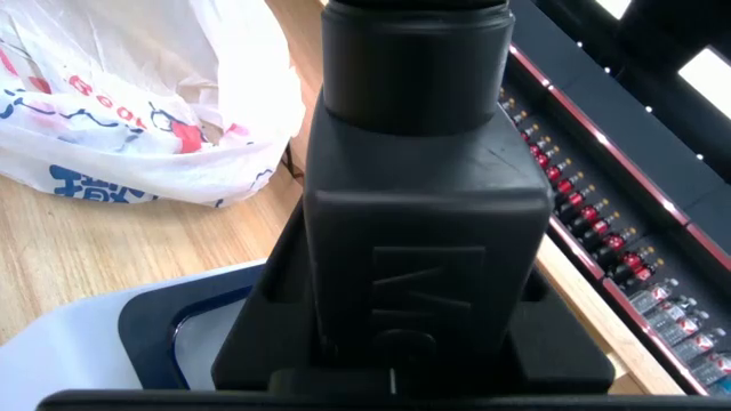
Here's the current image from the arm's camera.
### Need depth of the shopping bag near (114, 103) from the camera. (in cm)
26.9 cm

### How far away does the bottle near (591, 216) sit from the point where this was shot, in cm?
169.8 cm

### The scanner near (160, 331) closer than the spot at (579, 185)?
yep

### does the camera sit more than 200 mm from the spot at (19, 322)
nope

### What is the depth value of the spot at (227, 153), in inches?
9.2 in

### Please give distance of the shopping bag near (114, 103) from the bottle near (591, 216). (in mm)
1885 mm

